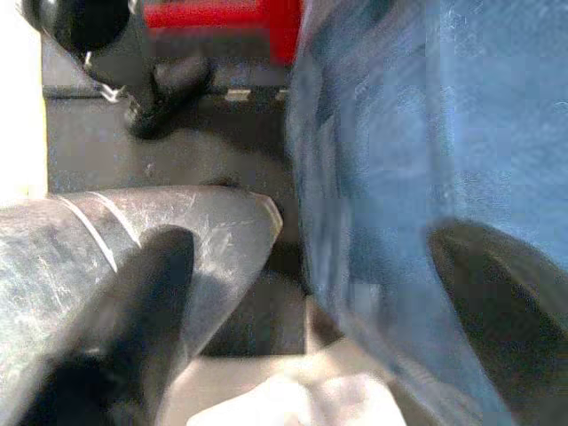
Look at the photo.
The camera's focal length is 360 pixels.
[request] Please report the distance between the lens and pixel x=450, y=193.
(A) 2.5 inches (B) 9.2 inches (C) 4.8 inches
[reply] C
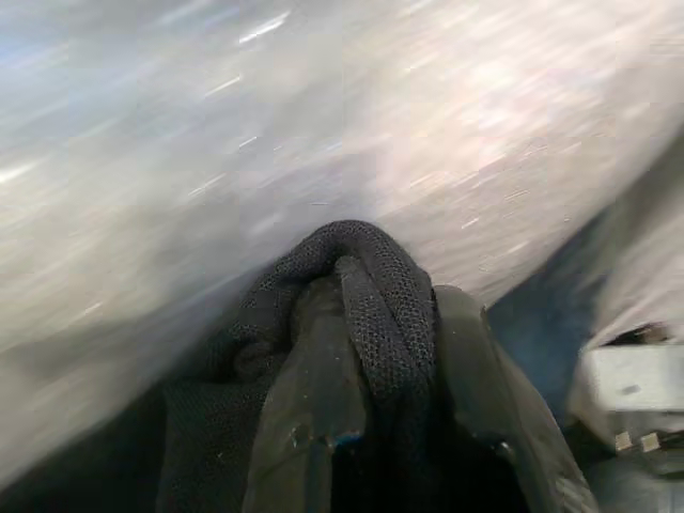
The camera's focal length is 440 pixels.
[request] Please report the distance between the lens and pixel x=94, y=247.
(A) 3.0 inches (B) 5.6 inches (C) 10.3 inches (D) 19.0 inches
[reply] A
